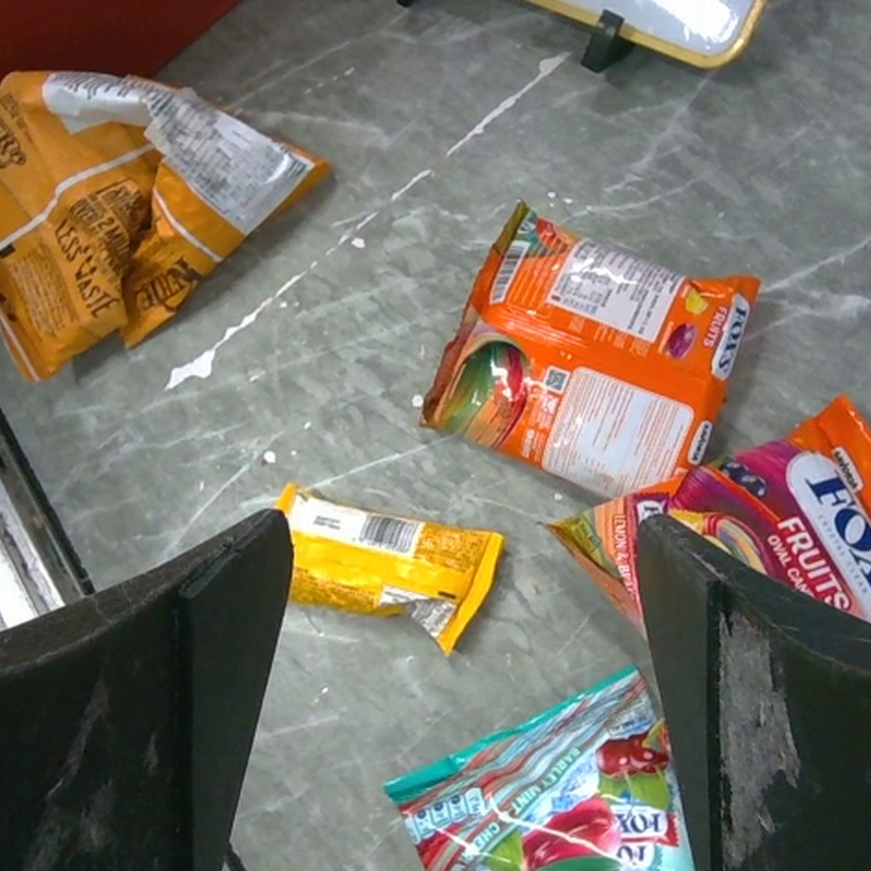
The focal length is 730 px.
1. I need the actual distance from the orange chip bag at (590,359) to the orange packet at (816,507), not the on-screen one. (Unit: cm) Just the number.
12.6
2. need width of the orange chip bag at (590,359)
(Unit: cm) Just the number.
14.3
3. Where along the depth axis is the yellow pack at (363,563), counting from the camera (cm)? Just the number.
37.8
